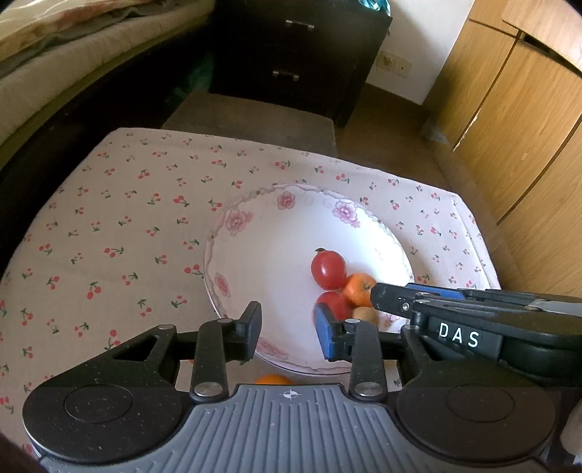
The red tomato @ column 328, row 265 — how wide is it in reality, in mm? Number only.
31
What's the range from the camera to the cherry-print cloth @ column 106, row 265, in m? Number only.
0.204
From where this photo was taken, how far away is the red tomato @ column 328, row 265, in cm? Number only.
22.7
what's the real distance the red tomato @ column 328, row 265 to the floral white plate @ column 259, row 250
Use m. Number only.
0.064
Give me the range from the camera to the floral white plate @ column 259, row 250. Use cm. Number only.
24.8
